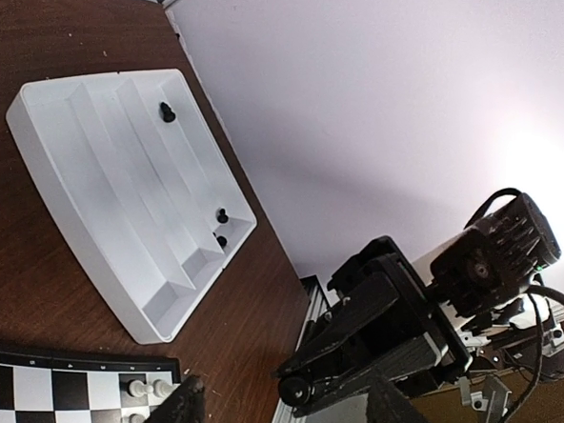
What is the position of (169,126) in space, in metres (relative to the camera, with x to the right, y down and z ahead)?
(-0.163, -0.124, 0.435)

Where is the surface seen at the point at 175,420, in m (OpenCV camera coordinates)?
(-0.026, 0.051, 0.064)

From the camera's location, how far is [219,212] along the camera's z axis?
1.580 feet

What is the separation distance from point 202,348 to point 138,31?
1.584 ft

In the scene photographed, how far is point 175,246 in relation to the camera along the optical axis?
0.376m

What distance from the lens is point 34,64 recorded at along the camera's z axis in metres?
0.248

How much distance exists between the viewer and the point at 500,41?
17.36 inches

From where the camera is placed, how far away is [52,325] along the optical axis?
206 millimetres

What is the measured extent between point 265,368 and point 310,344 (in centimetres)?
35.5

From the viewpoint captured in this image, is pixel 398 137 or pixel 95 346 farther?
pixel 398 137

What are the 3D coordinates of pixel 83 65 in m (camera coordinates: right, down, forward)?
(-0.241, -0.181, 0.314)

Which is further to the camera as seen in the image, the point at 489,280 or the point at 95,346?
the point at 95,346

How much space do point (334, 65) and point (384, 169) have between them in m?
0.218

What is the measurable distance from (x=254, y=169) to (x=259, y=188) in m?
0.042

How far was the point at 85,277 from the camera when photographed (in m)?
0.252

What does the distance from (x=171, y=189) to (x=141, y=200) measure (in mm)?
61

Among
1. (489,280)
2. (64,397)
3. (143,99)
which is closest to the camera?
(489,280)

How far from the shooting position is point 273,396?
0.444 m

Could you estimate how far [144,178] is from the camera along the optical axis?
14.21 inches

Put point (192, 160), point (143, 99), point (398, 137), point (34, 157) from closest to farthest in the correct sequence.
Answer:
point (34, 157) < point (143, 99) < point (192, 160) < point (398, 137)

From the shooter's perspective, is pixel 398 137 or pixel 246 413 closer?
pixel 246 413

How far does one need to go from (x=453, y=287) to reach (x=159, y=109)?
0.428 metres

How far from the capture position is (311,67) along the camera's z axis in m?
0.562
